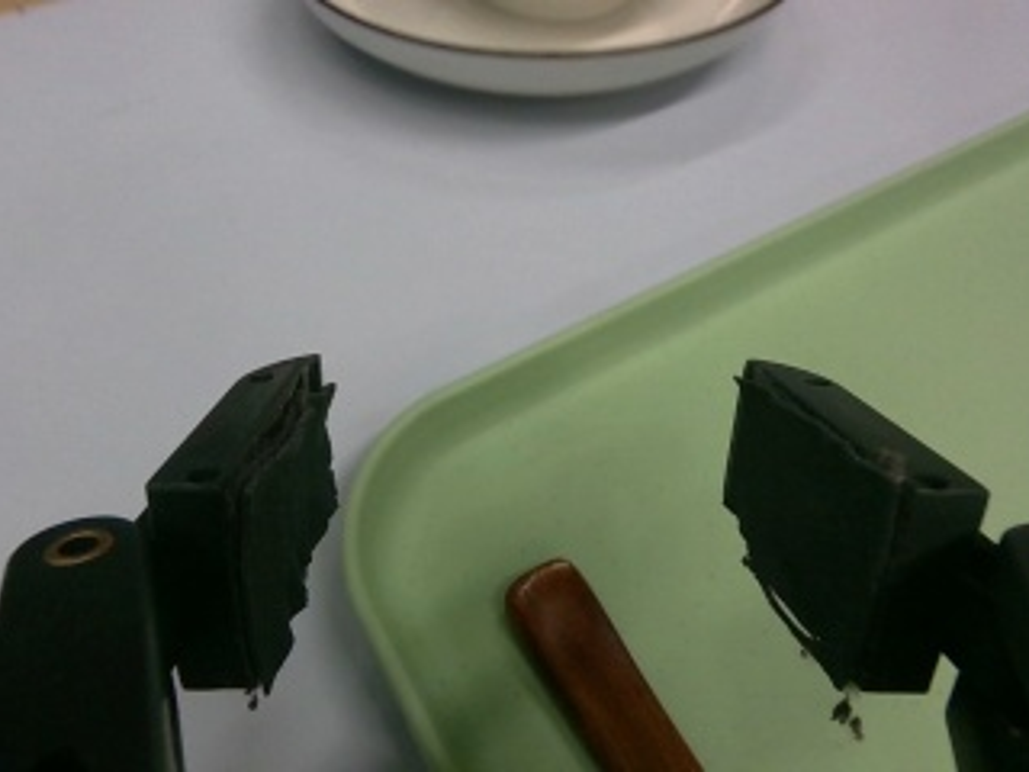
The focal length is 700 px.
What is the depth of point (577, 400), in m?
0.152
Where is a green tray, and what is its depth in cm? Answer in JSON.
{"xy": [950, 294], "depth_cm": 17.3}
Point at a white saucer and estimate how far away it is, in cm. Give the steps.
Position in the image: (557, 65)
Opposite edges: (355, 48), (734, 48)
Size in the image = 734 - 355 = 379 px
True size ≈ 11.0 cm
Depth = focal length · true size / size in the image = 700 · 11.0 / 379 = 20.3 cm
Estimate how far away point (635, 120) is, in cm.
21.7
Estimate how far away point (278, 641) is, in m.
0.080
